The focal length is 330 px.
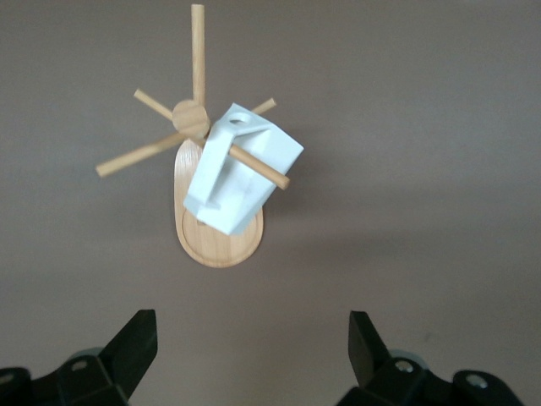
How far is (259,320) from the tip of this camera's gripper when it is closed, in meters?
0.410

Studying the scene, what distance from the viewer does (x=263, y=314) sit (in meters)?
0.552

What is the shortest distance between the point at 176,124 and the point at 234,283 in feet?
1.191

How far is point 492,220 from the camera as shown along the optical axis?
22.86 inches

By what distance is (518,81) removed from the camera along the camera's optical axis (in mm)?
561

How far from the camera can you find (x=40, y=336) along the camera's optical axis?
51.7 centimetres

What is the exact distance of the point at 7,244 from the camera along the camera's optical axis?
0.497 m

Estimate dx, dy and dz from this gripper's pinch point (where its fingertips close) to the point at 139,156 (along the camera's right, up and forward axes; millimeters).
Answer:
(-99, 104, 104)

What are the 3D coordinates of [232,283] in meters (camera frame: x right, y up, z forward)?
(-0.067, -0.127, 0.541)

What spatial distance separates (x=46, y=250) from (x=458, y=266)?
68.9 centimetres

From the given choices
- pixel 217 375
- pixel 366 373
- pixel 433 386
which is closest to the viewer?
pixel 433 386

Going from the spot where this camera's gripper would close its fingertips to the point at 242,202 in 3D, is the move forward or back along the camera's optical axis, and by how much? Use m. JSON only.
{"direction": "forward", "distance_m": 0.128}

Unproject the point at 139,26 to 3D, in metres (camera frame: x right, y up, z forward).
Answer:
(-0.200, 0.270, 0.487)

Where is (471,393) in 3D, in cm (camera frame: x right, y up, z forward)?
(5.5, -5.2, 9.1)

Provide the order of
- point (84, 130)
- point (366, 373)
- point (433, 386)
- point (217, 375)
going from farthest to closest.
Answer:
point (217, 375) → point (84, 130) → point (366, 373) → point (433, 386)

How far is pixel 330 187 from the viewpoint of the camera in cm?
54.3

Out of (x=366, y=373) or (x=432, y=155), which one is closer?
(x=366, y=373)

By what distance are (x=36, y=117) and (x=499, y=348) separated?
88.0 cm

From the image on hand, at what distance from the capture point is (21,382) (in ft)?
0.315

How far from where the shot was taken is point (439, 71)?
0.544 m

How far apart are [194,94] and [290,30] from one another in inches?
12.76

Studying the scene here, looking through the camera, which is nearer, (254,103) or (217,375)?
(254,103)

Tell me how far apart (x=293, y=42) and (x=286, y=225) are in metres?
0.291

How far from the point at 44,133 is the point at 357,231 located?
0.514 m

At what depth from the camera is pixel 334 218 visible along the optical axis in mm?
549

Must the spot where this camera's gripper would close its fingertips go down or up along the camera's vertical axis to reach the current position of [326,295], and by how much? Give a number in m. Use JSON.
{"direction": "down", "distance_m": 0.090}

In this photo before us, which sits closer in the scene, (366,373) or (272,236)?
(366,373)
